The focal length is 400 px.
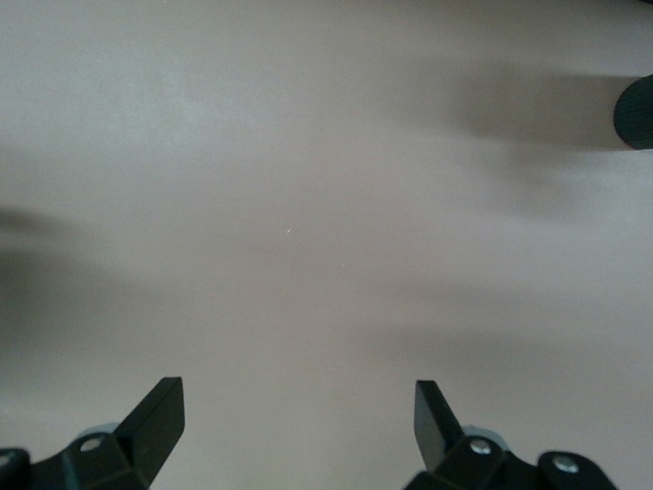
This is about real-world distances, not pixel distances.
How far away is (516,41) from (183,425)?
59.0 cm

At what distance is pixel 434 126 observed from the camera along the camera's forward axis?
540 mm

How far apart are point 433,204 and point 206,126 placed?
333 mm

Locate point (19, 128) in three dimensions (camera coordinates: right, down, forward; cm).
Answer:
(-42.7, -16.4, 54.1)

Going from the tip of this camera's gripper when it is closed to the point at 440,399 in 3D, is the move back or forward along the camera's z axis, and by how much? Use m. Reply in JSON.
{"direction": "back", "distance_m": 0.033}

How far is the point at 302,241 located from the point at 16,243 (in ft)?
1.36

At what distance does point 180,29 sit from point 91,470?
0.56 m

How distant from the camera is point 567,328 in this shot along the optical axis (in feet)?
1.93

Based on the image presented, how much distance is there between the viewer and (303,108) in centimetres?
53.6

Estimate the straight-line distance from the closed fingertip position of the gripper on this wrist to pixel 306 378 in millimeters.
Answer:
459

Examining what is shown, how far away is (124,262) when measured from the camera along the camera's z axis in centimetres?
57.1

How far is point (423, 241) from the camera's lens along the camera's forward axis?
0.57 meters

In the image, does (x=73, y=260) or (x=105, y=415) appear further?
(x=105, y=415)

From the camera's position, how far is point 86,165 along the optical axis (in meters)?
0.55

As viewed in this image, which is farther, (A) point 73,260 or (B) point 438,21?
(A) point 73,260

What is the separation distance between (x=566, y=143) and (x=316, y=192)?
35.3 centimetres

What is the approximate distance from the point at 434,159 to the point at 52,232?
21.80 inches

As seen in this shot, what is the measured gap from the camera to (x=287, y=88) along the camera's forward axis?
532mm

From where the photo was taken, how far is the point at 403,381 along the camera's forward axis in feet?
1.97

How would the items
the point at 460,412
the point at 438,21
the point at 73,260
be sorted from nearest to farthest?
1. the point at 438,21
2. the point at 73,260
3. the point at 460,412

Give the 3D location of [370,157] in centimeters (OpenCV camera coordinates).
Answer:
(5.8, -12.3, 54.7)

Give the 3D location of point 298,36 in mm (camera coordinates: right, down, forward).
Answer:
(-41, -279, 522)

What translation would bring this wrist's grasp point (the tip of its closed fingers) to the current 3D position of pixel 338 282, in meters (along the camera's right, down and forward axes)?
(0.024, -0.008, 0.412)

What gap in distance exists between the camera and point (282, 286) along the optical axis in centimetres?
57.7

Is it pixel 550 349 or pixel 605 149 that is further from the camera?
pixel 550 349

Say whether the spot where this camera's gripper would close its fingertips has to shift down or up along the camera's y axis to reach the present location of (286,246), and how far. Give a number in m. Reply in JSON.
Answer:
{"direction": "up", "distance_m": 0.060}

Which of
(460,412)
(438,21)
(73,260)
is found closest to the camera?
(438,21)
